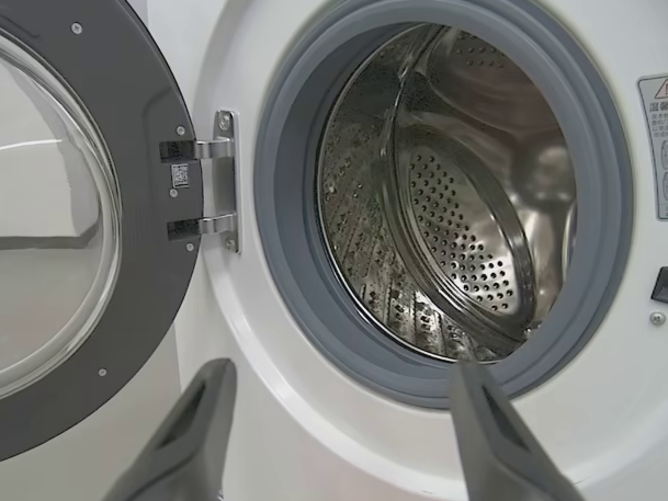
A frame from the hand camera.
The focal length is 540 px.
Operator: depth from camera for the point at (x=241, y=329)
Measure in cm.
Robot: 60.7cm, roughly.
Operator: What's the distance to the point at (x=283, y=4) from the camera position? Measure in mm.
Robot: I'd estimate 490mm.
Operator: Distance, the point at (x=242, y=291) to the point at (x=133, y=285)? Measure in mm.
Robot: Roughly 123mm.
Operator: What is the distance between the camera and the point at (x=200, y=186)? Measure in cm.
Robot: Approximately 55.3cm.
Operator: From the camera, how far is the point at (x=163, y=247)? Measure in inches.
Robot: I'd say 21.3in.
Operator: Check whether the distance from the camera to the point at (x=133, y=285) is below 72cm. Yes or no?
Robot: Yes
